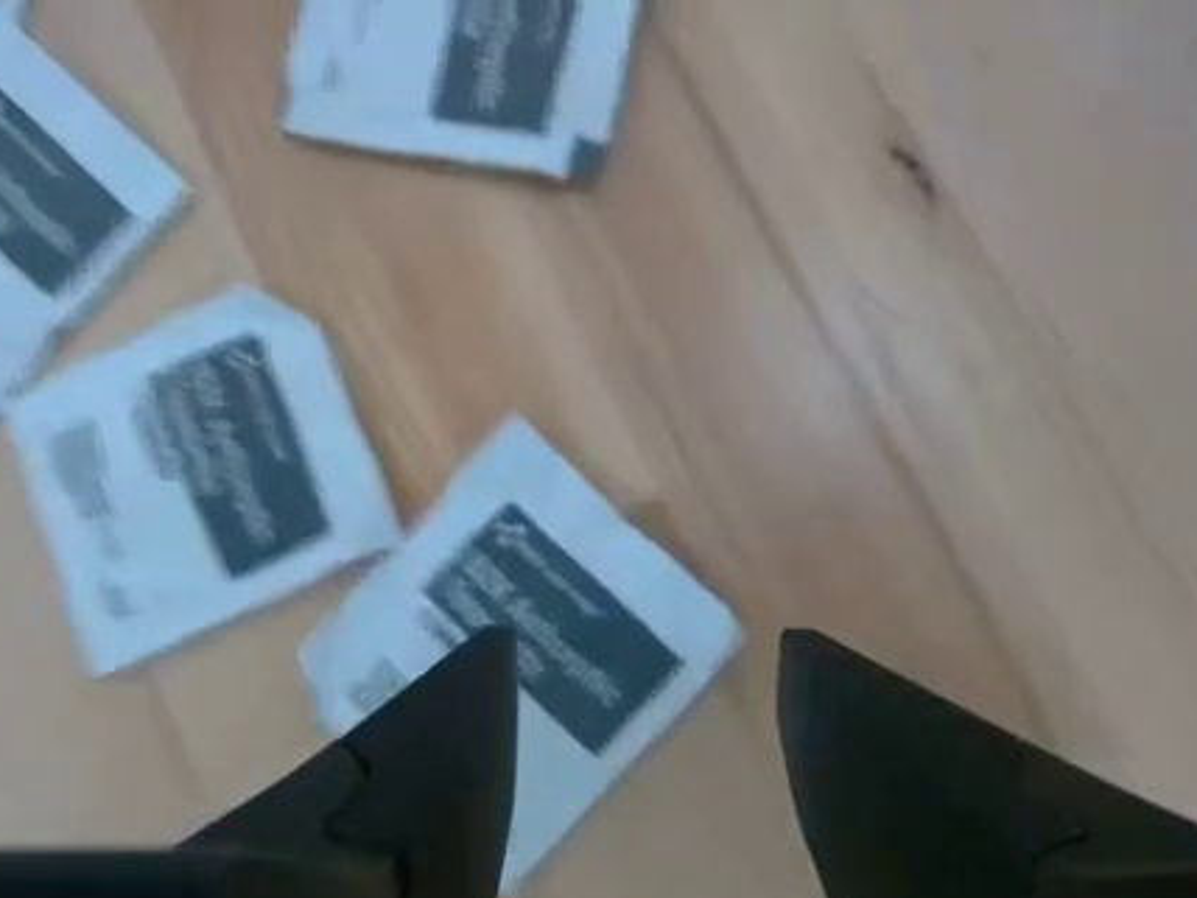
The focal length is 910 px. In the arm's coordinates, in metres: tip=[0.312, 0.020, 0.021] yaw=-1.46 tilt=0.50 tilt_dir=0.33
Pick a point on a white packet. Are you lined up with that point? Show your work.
White packet: pixel (538, 616)
Spot straight below the gripper: (661, 653)
Gap right in the image ≈ -0.018 m
Gap up in the image ≈ 0.006 m
Image right, in the arm's axes = (cos(yaw), sin(yaw)) = (cos(-1.46), sin(-1.46)) = (0.111, -0.994)
Image up, in the arm's axes = (-sin(yaw), cos(yaw)) = (0.994, 0.111)
Move = gap right · image right + gap up · image up = -0.018 · (0.111, -0.994) + 0.006 · (0.994, 0.111) = (0.004, 0.019) m
New position = tip + move = (0.312, 0.020) + (0.004, 0.019) = (0.316, 0.039) m
Distance to move = √(0.004² + 0.019²) = 0.019 m
Lined up (within 0.02 m)? 0.019 < 0.02, so yes
